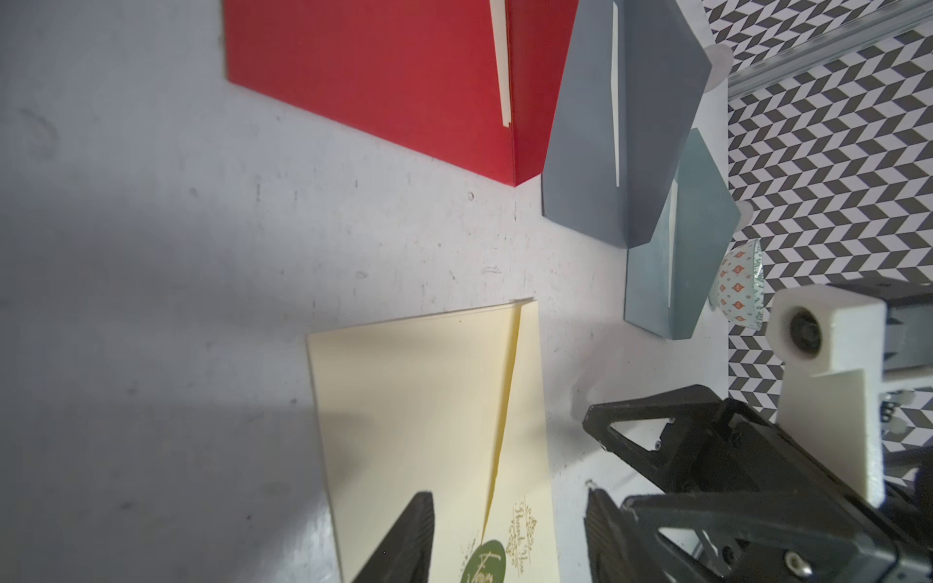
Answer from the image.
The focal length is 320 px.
Query: Which sideways move, left or right, lines the gripper up with the cream envelope?
Result: left
Query: With respect to the cream envelope seen at 429,391, what is the relative position of the round green sticker seen at 484,559 along the camera's left/right, up/down and forward/back axes? Report lengths in cm.
Result: right 2.1, down 7.7, forward 2.0
